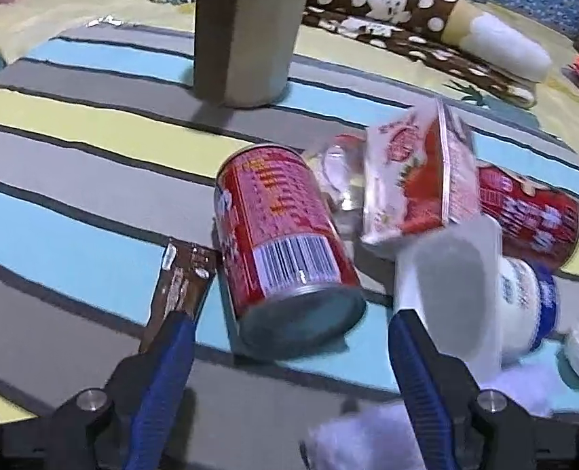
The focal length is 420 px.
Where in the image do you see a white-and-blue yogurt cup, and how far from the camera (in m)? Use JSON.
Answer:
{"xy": [523, 306], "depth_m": 0.146}

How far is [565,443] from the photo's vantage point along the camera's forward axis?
6.1 centimetres

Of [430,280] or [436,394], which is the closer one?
[436,394]

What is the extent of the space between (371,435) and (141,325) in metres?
0.105

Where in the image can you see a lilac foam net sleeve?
[370,449]

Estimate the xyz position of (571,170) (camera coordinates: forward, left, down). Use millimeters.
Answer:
(329, -268, -58)

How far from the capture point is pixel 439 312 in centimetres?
16.1

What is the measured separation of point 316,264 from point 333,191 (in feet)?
0.266

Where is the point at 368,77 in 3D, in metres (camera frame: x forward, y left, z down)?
(0.371, -0.075, -0.148)

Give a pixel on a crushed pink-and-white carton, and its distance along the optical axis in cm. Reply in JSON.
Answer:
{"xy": [421, 178], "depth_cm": 18.6}

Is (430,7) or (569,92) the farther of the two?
(569,92)

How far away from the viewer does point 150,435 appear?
6.9 cm

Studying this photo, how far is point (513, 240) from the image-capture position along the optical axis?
20.6 centimetres

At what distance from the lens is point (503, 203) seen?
0.662 feet

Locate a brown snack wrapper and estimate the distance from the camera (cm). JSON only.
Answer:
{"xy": [180, 287], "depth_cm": 17.8}

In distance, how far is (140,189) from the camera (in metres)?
0.224

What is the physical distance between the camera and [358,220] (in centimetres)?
21.6

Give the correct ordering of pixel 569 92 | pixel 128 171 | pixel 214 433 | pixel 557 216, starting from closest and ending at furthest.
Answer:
pixel 214 433 → pixel 557 216 → pixel 128 171 → pixel 569 92

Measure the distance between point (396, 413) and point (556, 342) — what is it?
0.428 ft

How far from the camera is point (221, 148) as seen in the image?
0.860 ft

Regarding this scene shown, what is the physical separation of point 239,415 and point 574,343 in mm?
169
